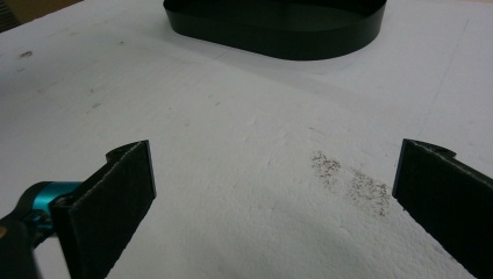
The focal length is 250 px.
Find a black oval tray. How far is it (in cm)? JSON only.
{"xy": [321, 36], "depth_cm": 22.9}
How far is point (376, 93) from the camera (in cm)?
20.2
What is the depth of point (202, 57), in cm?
28.5
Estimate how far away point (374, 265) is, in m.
0.119
